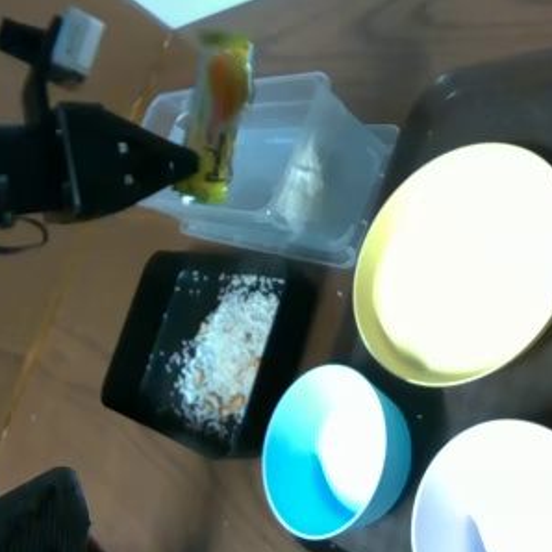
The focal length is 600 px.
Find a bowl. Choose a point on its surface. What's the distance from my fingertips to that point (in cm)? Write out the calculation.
Where the fingertips would meet: pixel (360, 518), depth ≈ 9.5 cm
Bowl: pixel (336, 441), depth ≈ 46.4 cm
Forward = object depth - fingertip depth = 46.4 - 9.5 = 36.9 cm
Right of the fingertips ≈ -1.9 cm
Down from the fingertips ≈ 7.7 cm
Straight-line distance = √(forward² + right² + down²) = √(36.9² + (-1.9)² + 7.7²) = 37.7 cm
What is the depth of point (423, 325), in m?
0.45
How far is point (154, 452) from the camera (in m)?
0.64
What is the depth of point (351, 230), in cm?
52.8
